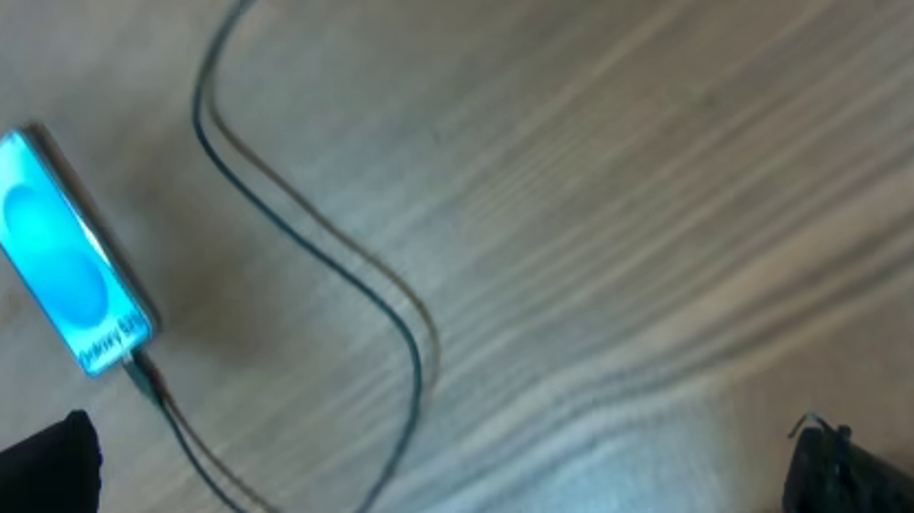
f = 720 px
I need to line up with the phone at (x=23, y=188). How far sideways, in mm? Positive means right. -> -250
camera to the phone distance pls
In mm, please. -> 418
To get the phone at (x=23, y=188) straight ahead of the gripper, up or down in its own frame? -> down
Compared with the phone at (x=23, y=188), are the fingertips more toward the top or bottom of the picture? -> bottom
